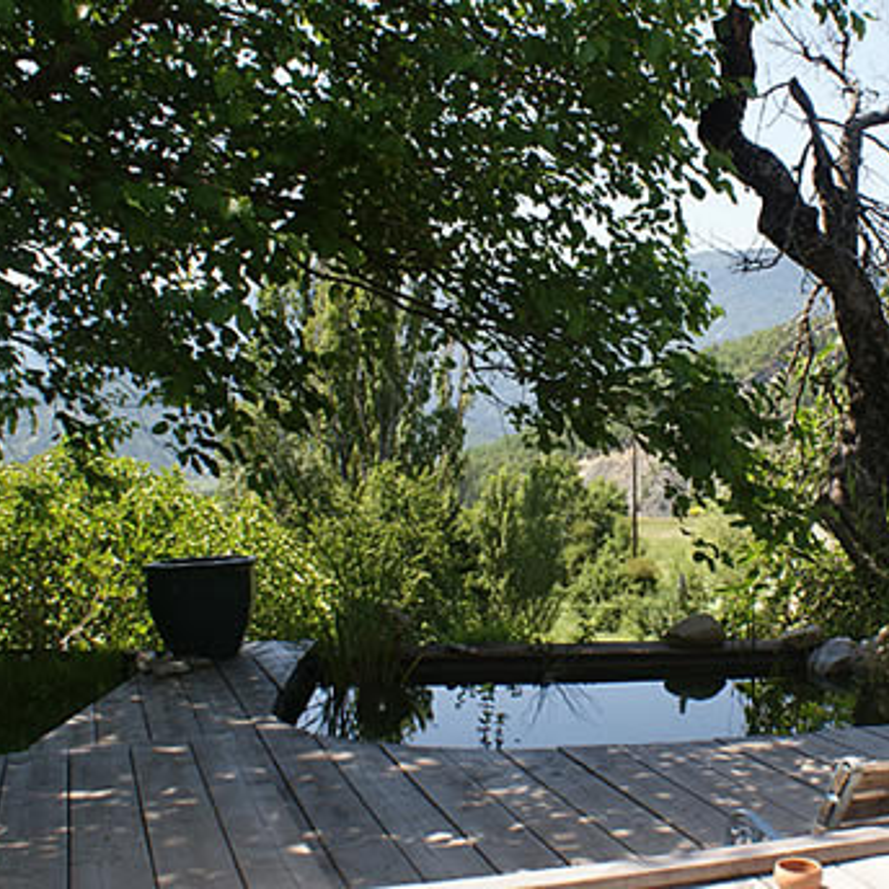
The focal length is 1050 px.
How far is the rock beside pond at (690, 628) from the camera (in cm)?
589.5
